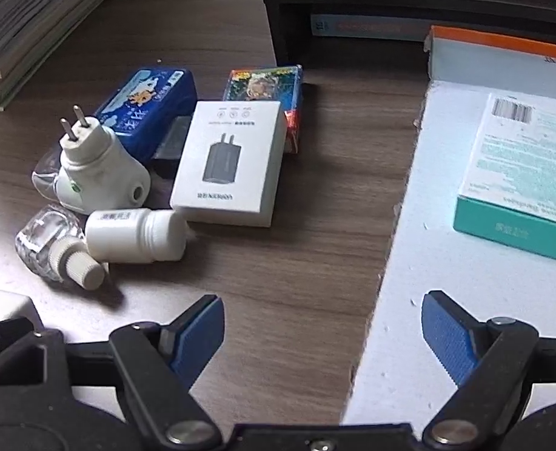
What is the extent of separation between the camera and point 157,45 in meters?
0.456

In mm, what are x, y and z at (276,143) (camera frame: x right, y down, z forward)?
(-1, -49, 271)

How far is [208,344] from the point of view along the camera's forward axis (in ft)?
0.385

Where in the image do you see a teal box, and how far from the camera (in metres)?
(525, 171), 0.223 metres

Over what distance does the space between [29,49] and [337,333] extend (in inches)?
18.98

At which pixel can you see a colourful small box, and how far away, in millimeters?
(265,86), 336 millimeters

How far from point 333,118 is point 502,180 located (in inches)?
5.64

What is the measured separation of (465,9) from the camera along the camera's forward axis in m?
0.283

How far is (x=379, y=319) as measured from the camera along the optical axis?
0.730ft

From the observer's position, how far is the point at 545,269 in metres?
0.217

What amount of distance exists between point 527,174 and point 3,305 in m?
0.305

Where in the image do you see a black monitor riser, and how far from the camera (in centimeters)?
(441, 17), 31.1 centimeters

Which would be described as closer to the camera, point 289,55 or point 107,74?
point 289,55

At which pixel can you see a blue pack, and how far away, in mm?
[147, 105], 325 mm

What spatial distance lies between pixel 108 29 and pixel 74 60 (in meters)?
0.071

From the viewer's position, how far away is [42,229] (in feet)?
0.871

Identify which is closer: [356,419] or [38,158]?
[356,419]

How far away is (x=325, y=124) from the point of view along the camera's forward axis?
1.064ft

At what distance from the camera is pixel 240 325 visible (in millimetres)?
236

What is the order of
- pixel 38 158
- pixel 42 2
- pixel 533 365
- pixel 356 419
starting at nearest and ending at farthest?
pixel 533 365
pixel 356 419
pixel 38 158
pixel 42 2

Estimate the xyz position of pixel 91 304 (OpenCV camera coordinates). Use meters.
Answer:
(-0.115, 0.049, 0.260)
